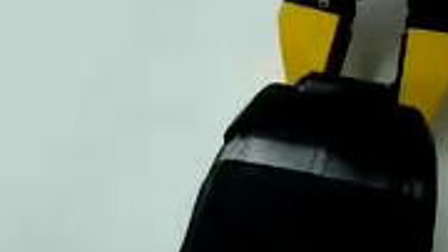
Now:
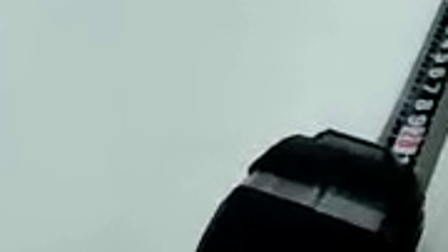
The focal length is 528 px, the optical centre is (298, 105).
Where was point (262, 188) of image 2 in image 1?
[249, 158]
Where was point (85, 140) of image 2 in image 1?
[28, 127]
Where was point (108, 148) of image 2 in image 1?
[53, 132]
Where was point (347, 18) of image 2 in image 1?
out of view
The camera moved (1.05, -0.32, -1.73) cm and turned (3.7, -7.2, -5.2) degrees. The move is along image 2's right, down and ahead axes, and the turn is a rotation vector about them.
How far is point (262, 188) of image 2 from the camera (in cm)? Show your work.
Match in image 1: (249, 158)
Lens distortion: small
Corrected for the turn = (249, 158) rotated by (-3.7, 7.2, 5.2) degrees = (309, 191)
Disparity in x = 309 - 262 = 47 px
Pixels from centre = 309 - 298 = 11 px
Depth = (focal length * move right - pixels from centre * move ahead) / disparity = (528 * 1.05 - 11 * (-1.73)) / 47 = (554.4 - (-19.03)) / 47 = 573.43 / 47 = 12.2 cm
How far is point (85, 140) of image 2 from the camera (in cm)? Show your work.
Match in image 1: (28, 127)
Lens distortion: too large to triangulate
Depth by eye ~ 23.5 cm
